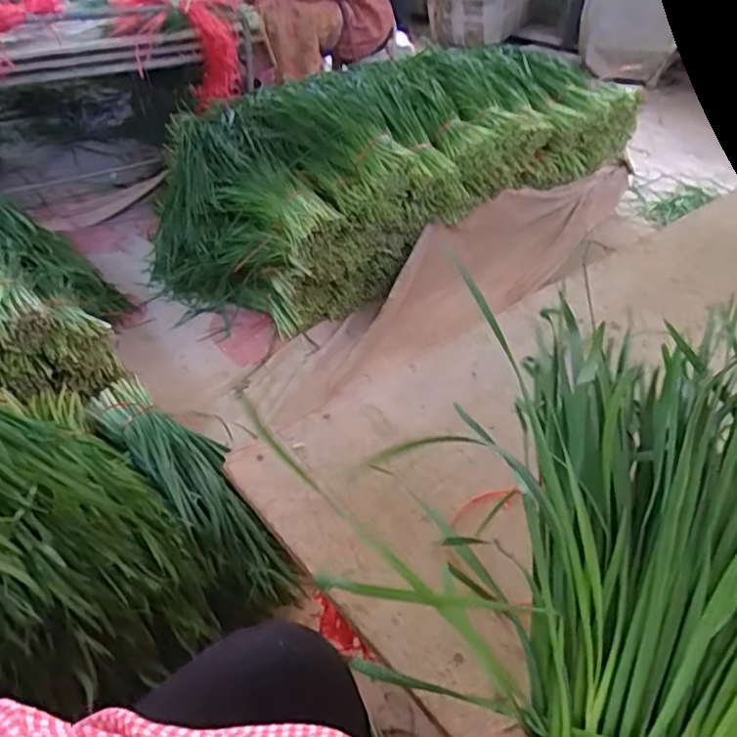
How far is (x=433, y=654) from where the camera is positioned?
0.43 m

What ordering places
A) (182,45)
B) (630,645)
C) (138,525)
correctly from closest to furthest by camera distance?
(630,645), (138,525), (182,45)

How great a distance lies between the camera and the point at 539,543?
0.31 meters

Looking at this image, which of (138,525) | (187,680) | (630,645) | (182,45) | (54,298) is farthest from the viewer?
(182,45)

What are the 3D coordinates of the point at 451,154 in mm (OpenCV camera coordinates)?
(167, -433, 1250)

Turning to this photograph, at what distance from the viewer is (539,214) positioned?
58.56 inches

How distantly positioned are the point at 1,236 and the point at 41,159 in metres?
1.09

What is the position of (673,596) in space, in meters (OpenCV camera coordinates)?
(0.144, 0.107, 0.290)

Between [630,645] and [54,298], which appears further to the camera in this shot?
[54,298]

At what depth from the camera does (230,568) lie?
0.81 metres

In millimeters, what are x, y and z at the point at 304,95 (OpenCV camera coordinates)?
(-134, -571, 1291)

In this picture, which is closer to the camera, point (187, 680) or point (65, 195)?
point (187, 680)

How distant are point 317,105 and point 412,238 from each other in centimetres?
34.3

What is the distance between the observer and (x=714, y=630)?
0.915ft

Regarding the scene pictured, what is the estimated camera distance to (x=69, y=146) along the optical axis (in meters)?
2.07

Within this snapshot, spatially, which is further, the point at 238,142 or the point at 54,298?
the point at 238,142

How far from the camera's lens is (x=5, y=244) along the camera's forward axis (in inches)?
46.41

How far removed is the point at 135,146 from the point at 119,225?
0.61 meters

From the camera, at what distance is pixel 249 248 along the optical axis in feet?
4.24

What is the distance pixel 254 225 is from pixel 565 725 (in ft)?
3.78

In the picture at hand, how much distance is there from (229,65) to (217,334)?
88.0 centimetres

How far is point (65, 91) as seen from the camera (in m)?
2.16

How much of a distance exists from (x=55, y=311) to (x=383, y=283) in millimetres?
681
